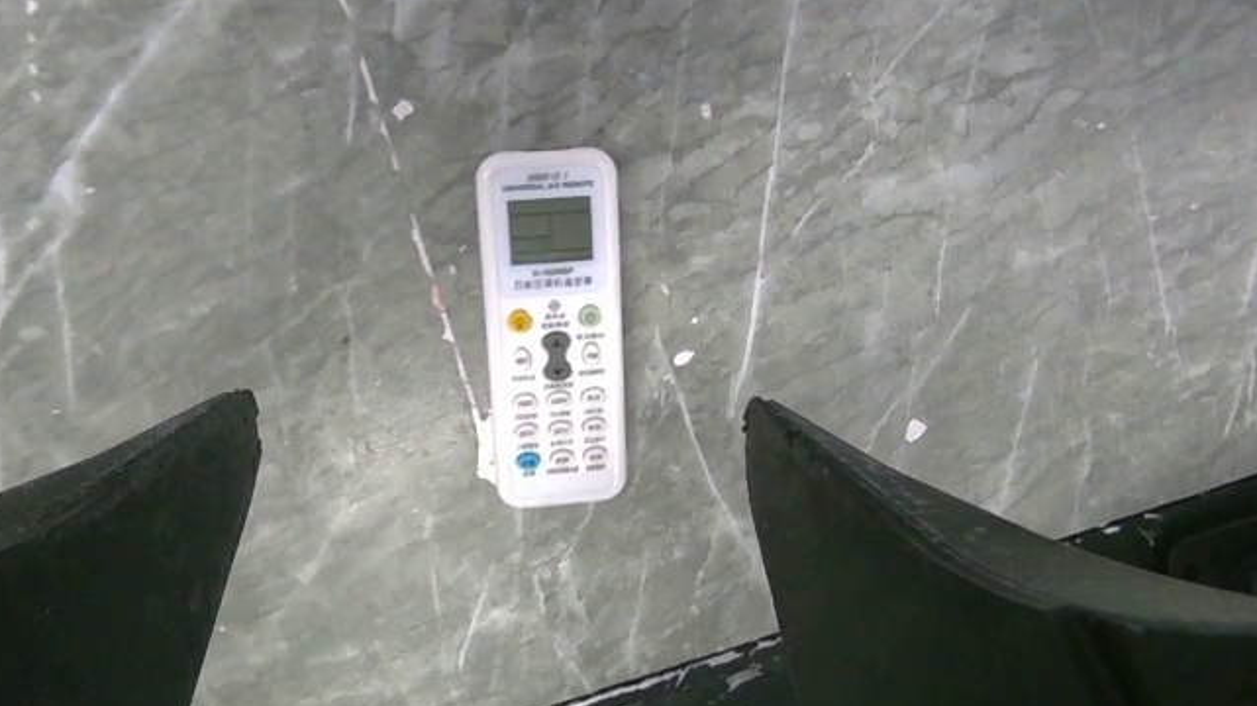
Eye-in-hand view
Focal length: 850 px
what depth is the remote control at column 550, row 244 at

29.6 centimeters

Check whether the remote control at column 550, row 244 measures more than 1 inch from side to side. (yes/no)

Yes

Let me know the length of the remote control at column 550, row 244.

12.9 centimeters

